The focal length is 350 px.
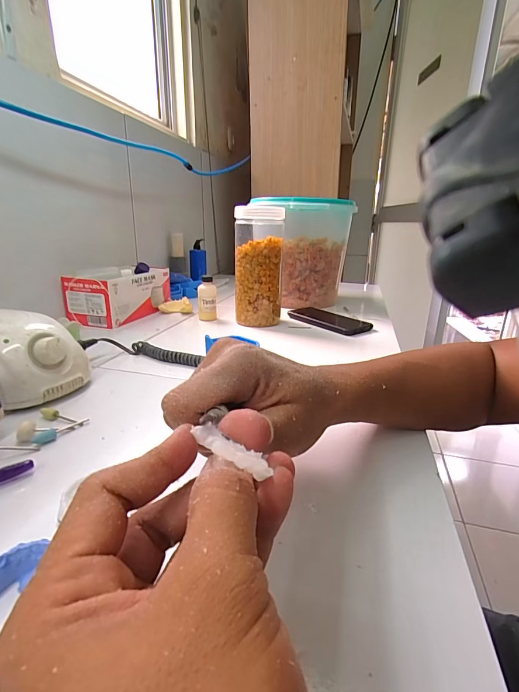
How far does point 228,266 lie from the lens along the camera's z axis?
4.544 ft

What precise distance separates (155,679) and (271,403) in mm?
141

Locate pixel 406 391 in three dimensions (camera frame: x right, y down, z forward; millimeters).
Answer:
(123, 38, 295)

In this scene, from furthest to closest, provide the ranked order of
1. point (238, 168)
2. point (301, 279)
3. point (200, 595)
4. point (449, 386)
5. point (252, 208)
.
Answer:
point (238, 168)
point (301, 279)
point (252, 208)
point (449, 386)
point (200, 595)

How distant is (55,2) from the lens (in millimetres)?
1067

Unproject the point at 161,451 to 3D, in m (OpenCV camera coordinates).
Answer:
(-0.041, 0.044, 0.149)

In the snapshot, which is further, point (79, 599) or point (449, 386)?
point (449, 386)

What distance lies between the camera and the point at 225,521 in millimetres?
110

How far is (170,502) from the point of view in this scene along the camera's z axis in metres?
0.153

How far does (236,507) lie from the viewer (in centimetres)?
11.7

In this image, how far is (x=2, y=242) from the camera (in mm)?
729

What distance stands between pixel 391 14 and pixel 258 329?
96.25 inches

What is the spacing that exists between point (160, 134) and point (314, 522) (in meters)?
0.988

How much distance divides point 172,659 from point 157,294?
2.359 feet

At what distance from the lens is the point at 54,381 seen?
369 millimetres

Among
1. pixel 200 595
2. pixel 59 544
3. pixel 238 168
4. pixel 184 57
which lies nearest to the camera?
pixel 200 595

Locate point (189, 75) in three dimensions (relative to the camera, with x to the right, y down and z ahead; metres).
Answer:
(-0.210, -0.806, 1.052)

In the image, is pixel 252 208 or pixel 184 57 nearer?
pixel 252 208

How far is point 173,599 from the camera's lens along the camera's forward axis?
0.090m

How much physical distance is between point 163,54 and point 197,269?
0.613m

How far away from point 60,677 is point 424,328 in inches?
78.57

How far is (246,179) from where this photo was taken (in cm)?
127.6

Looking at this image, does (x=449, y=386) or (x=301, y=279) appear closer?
(x=449, y=386)
